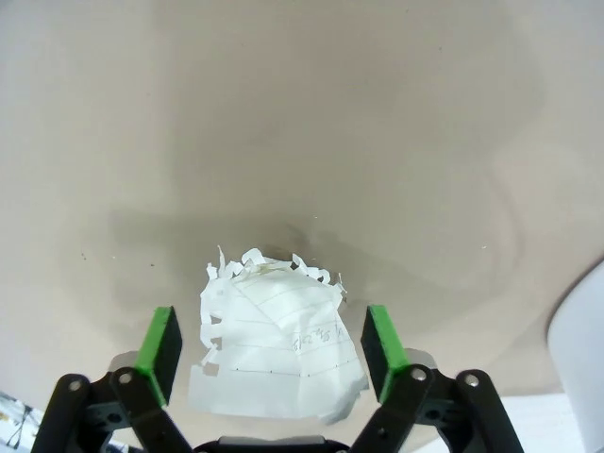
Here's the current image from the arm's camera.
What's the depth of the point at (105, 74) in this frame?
3.5 in, roughly.

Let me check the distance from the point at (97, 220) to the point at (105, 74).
2.5 in or so.

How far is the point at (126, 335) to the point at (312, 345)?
Estimated: 4.9 in.

